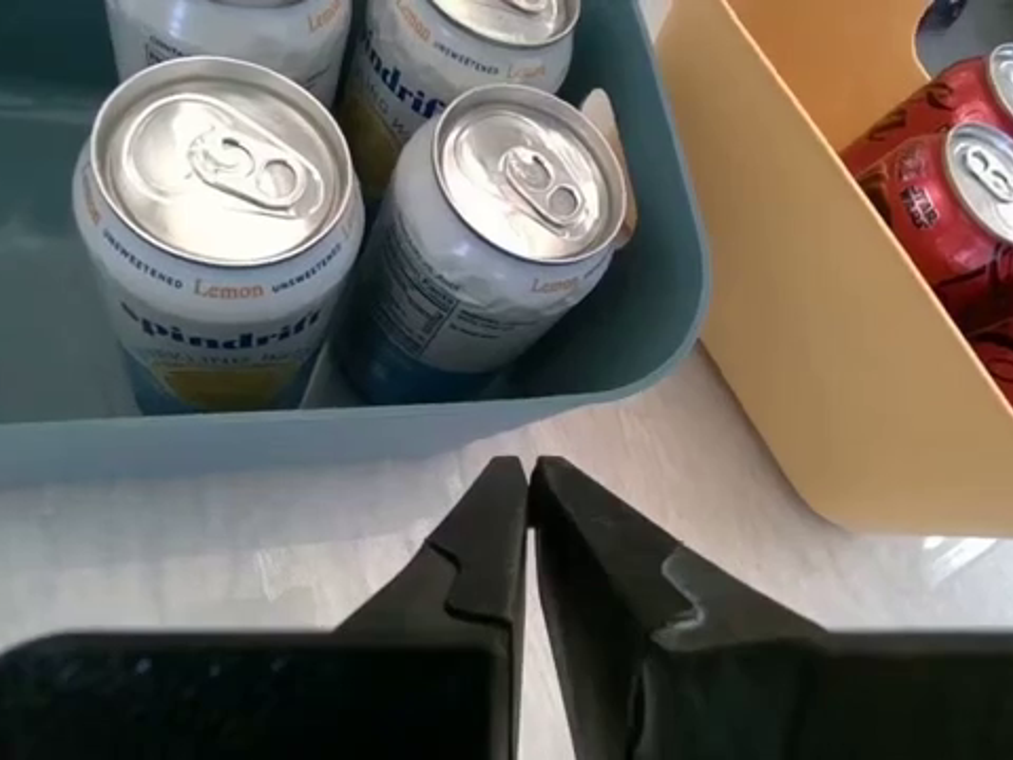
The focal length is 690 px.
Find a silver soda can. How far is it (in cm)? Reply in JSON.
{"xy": [216, 197], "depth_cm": 13.5}
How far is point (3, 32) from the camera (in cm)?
23.6
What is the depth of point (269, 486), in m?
0.253
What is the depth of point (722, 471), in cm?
32.2
